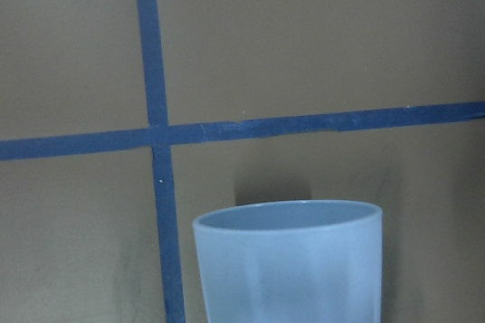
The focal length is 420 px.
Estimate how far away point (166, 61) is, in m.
0.213
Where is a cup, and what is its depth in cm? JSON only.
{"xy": [290, 268], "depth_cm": 14.3}
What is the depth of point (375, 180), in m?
0.220
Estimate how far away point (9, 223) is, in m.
0.210
